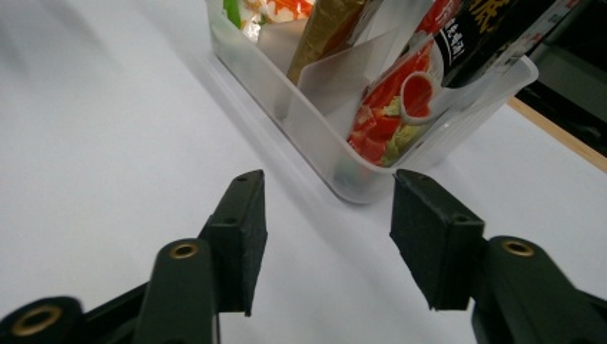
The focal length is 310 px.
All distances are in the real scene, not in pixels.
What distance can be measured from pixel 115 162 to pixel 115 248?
0.061 meters

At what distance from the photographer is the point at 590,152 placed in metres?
0.368

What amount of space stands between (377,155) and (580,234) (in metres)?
0.205

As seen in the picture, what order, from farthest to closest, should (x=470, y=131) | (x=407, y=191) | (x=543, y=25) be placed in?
(x=470, y=131), (x=543, y=25), (x=407, y=191)

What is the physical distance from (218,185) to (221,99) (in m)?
0.086

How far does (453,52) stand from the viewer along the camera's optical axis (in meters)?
0.144

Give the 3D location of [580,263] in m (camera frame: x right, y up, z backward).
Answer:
(0.210, -0.068, -0.233)

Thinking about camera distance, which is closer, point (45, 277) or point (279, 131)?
point (45, 277)

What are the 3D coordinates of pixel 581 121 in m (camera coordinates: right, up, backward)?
(1.505, 0.279, -1.659)

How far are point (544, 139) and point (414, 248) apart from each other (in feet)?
1.088

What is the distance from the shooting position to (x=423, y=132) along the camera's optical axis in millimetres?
156

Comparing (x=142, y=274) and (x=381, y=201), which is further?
(x=381, y=201)

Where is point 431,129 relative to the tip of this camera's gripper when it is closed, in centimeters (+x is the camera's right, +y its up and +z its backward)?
(5.5, 3.0, -4.1)

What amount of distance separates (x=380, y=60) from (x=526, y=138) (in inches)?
7.04

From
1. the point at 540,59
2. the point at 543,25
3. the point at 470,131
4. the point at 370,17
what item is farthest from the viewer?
the point at 540,59

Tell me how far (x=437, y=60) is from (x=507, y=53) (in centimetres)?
3.3

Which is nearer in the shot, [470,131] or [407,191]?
[407,191]

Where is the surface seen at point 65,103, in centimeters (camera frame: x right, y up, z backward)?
(-17.0, 4.9, -22.1)

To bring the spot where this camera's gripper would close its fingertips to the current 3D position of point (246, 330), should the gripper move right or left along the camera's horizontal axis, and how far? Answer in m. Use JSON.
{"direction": "left", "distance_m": 0.038}

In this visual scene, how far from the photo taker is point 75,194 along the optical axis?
0.602ft

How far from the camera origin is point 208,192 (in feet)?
0.668

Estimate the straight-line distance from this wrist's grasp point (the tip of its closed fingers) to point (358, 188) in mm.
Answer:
91

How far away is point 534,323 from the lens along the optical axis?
48mm

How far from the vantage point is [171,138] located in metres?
0.223

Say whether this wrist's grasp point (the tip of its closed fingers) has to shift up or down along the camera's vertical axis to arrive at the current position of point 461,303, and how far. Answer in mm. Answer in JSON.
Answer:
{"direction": "down", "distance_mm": 24}

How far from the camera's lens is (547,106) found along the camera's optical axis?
1.736 m

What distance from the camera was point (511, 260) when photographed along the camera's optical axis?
6.2 centimetres
